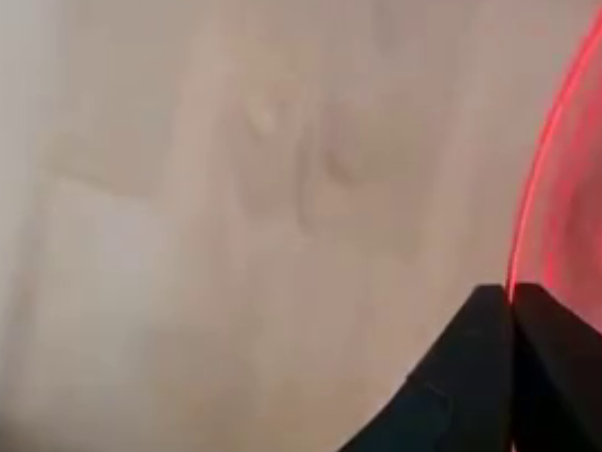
Question: I want to know how far the spot at pixel <248, 360> is from the camera.
Answer: Approximately 258 mm.

Question: how much behind the spot at pixel <284, 109> is the spot at pixel <16, 115>
Answer: The spot at pixel <16, 115> is 48 mm farther back.

Question: is the spot at pixel <436, 291> behind the spot at pixel <102, 237> depth-wise
Answer yes or no.
Answer: No.

Question: Report the depth value at the spot at pixel <378, 239>.
Answer: 230 mm or so.

Question: What's the range from the camera to the spot at pixel <138, 109>?
Answer: Close to 263 mm.

Question: Between the spot at pixel <102, 237> and the spot at pixel <284, 109>, how far is it?
Answer: Looks like 86 mm.

Question: Please determine how far apart the spot at pixel <248, 360> and the spot at pixel <138, 109> are.
Answer: I get 95 mm.

